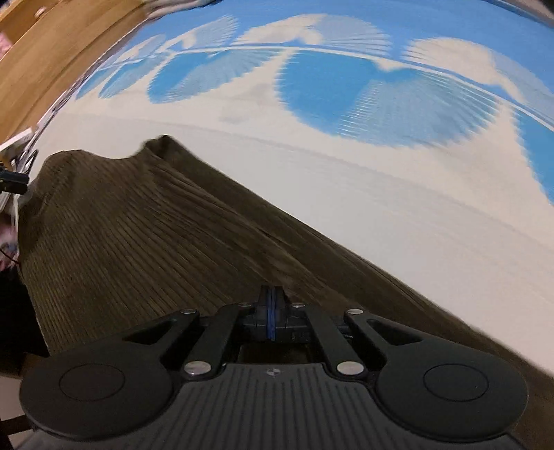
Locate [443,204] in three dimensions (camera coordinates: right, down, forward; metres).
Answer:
(0.147, -0.025, 0.191)

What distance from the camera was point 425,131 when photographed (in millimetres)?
223

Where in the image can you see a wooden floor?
(52, 45)

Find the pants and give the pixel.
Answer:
(138, 242)

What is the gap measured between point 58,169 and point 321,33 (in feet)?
1.709

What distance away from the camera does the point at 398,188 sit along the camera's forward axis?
0.687 feet

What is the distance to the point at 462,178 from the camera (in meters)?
0.194

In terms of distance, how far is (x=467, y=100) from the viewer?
0.730ft

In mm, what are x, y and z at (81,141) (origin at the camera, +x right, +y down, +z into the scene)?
(-441, -209, 440)

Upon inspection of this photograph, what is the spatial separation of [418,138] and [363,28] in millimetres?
285

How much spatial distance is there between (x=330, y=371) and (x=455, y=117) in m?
0.300

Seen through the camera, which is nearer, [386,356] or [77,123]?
[386,356]

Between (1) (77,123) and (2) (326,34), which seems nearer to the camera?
(2) (326,34)

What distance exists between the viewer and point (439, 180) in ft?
0.656

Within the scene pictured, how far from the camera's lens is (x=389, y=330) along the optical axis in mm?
79

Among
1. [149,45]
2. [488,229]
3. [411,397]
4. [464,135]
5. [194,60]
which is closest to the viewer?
[411,397]

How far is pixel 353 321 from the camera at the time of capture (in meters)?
0.086

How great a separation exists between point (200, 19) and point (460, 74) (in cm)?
71.9

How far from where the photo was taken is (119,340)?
0.063 metres
